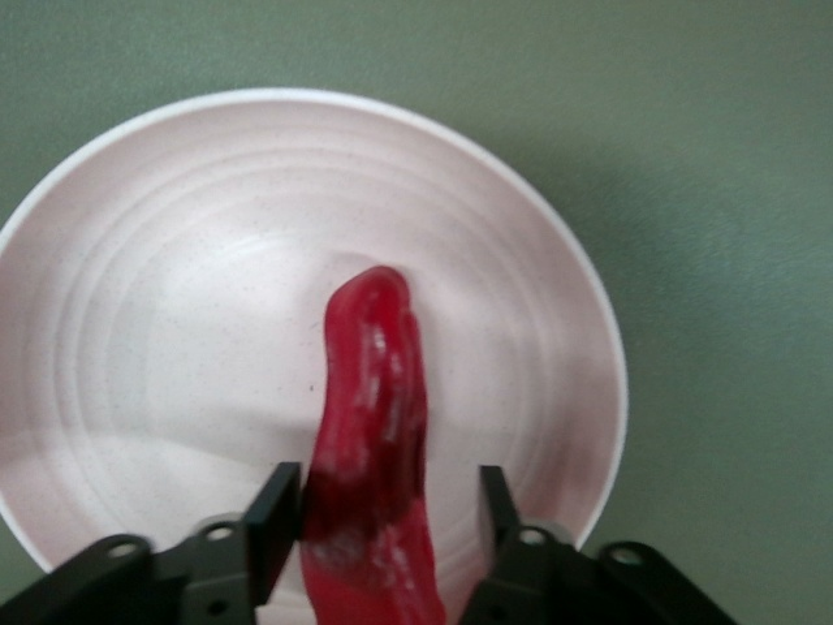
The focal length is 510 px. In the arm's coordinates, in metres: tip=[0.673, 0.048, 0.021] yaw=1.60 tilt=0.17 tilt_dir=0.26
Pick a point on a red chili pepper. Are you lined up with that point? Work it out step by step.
Red chili pepper: pixel (366, 546)
Where the gripper would land: (388, 509)
Gap right in the picture: about -0.006 m
Gap up in the picture: about 0.001 m
Picture right, in the arm's axes = (cos(yaw), sin(yaw)) = (cos(1.60), sin(1.60)) = (-0.029, 1.000)
Picture up, in the arm's axes = (-sin(yaw), cos(yaw)) = (-1.000, -0.029)
Move = gap right * picture right + gap up * picture up = -0.006 * (-0.029, 1.000) + 0.001 * (-1.000, -0.029) = (-0.001, -0.006) m
New position = tip + move = (0.673, 0.048) + (-0.001, -0.006) = (0.672, 0.042) m
Length of the move = sqrt((-0.001)^2 + (-0.006)^2) = 0.006 m
Lined up (within 0.02 m)? 0.006 < 0.02, so yes
